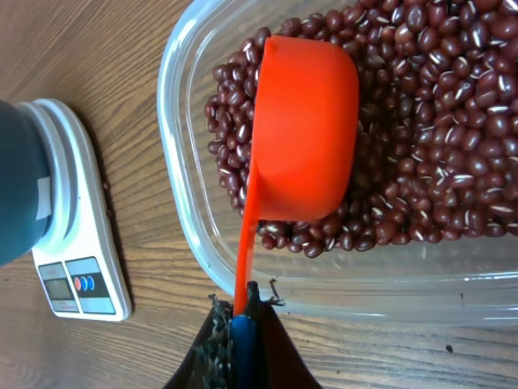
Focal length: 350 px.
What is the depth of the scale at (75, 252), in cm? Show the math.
Actual size ≈ 21.3 cm
Opposite edges: (38, 100), (91, 319)
Size in the image = √((91 − 38)² + (319 − 100)²) = 225 px
Depth = focal length × actual size ÷ size in the image = 350 × 21.3 ÷ 225 = 33.1 cm
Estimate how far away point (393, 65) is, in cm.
12.3
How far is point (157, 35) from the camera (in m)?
0.252
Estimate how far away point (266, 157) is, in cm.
10.3
